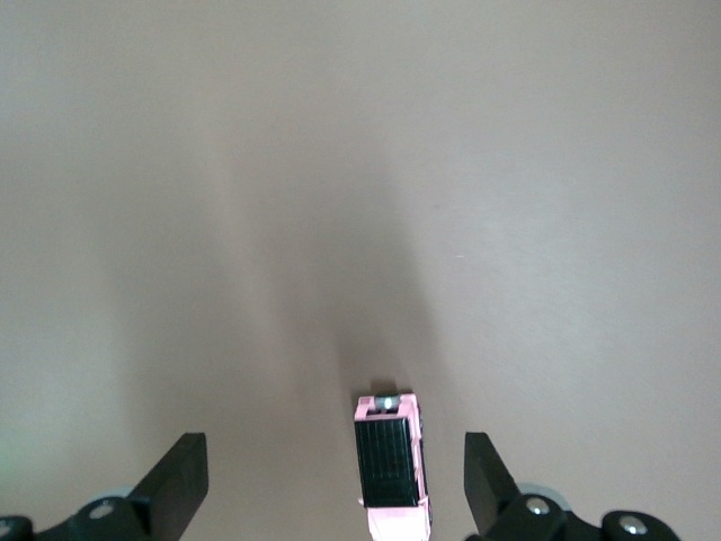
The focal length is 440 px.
Query: Compare the depth of the surface at x=85, y=220 and the surface at x=462, y=488. Which is farther?
Result: surface at x=85, y=220
Query: Give the pixel coordinates of the pink jeep toy.
Result: x=391, y=468
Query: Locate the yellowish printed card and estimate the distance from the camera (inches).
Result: Not in frame
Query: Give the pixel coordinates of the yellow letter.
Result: No yellow letter visible
